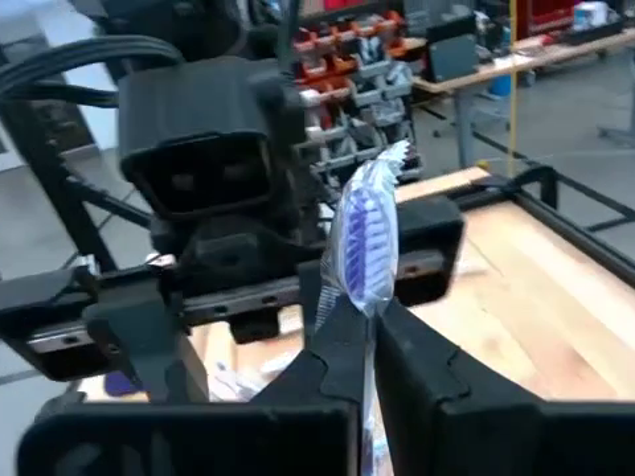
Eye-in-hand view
the spot at <3, 177> depth (from camera)	526.1 cm
the spot at <369, 316> distance from viewpoint	9.2 cm
d(the spot at <308, 32>, the spot at <3, 177>)	497.0 cm
the spot at <258, 171> depth from viewpoint	15.1 cm
sensor-to-spot at <319, 45> distance	211.8 cm
